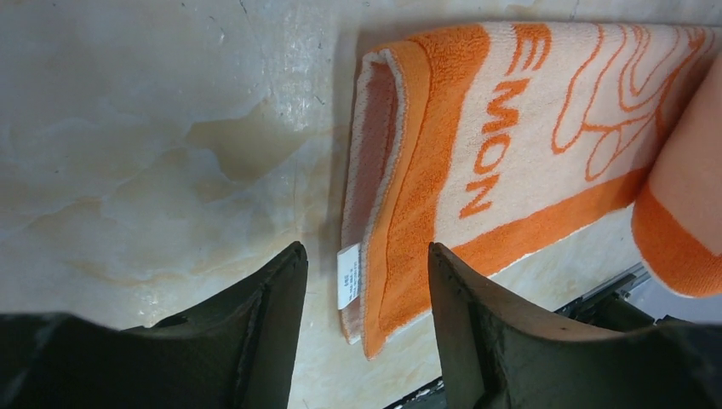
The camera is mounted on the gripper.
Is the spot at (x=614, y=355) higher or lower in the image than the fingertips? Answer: Lower
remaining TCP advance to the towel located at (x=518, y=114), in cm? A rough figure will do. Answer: 8
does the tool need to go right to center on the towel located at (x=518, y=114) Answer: Yes
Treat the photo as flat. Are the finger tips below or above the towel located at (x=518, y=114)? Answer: Below
